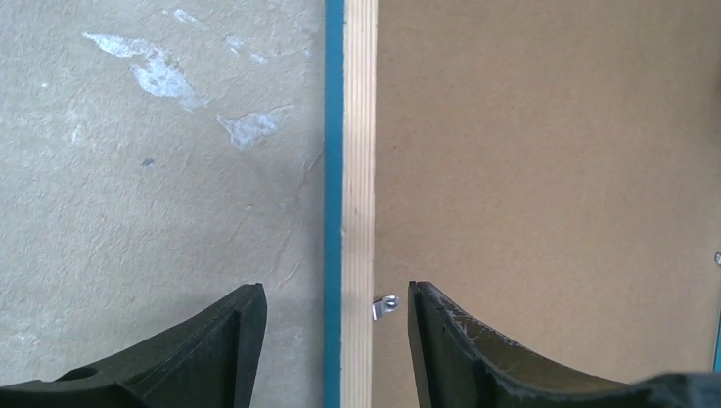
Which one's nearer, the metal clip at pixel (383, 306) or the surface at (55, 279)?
The surface at (55, 279).
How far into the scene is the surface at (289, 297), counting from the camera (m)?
0.182 m.
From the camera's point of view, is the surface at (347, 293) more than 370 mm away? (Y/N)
N.
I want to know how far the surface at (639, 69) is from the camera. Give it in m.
0.257 m.
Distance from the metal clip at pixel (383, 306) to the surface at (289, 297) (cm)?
4.6 cm.
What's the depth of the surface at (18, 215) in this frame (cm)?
13.9 cm.
